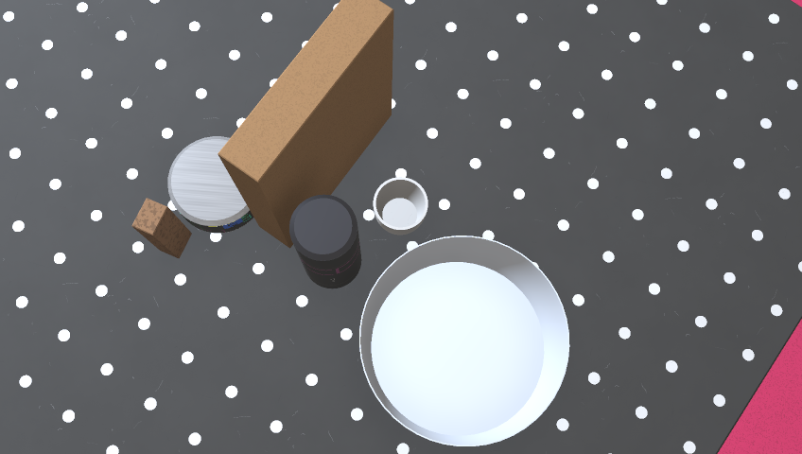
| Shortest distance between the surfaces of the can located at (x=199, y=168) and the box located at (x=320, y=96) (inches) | 0.3 |
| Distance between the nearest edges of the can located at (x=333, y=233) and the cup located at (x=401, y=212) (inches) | 1.0 |
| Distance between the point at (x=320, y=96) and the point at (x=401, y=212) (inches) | 8.6 |
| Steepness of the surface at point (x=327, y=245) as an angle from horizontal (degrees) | 0 |
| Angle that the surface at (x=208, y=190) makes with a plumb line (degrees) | 90 |
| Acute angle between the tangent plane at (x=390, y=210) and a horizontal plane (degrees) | 1 |
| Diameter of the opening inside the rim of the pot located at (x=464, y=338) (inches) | 6.8 |
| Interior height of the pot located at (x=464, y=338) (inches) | 2.7 |
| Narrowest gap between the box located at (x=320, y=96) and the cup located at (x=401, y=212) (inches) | 1.6 |
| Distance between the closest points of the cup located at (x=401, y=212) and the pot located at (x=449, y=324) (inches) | 0.9 |
